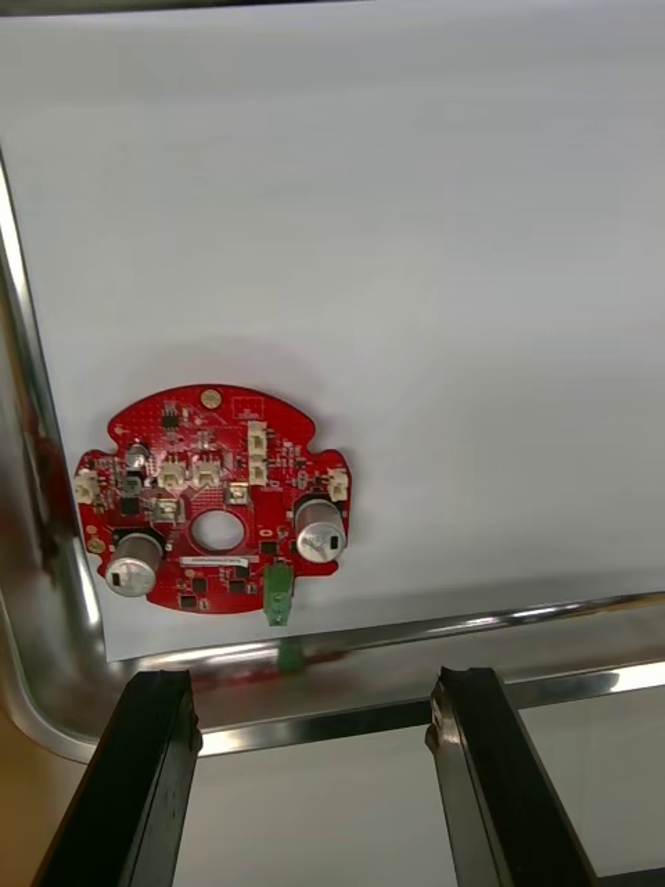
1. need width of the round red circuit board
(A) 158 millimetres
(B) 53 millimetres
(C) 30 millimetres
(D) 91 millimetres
(D) 91 millimetres
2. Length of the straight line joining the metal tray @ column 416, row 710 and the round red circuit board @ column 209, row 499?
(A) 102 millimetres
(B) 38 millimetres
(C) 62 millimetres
(A) 102 millimetres
